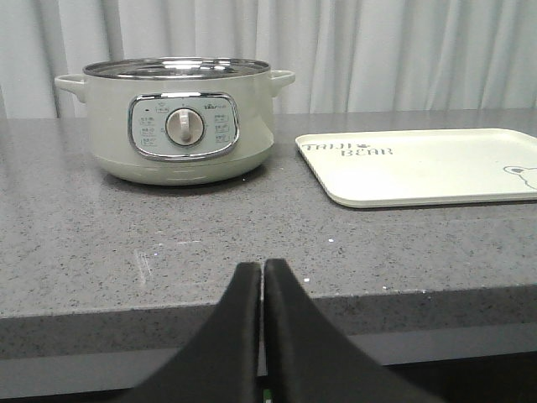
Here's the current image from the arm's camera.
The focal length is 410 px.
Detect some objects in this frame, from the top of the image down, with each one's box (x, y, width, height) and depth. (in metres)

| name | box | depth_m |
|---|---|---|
| beige slow cooker | [55, 57, 240, 129] | 0.440 |
| cream cutting board | [295, 128, 242, 80] | 0.554 |

